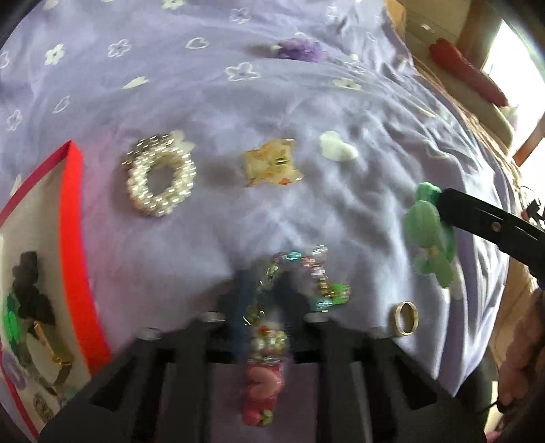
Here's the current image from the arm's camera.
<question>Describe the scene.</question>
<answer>Small accessories are spread over a table covered with a greyish-purple cloth printed with pale flowers and hearts. A red-rimmed container holding more small items is on the left, and dark gripper parts reach in from the right and bottom.</answer>
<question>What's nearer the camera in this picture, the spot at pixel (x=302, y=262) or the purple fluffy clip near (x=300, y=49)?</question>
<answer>The spot at pixel (x=302, y=262).</answer>
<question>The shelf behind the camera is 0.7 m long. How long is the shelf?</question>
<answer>The shelf is 0.7 m long.</answer>
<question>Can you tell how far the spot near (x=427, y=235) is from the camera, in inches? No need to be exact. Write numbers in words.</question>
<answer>Three inches.</answer>
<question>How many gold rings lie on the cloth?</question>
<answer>There is one gold ring on the cloth.</answer>
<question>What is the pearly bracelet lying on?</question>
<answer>The pearly bracelet is lying on a patterned greyish-purple cloth.</answer>
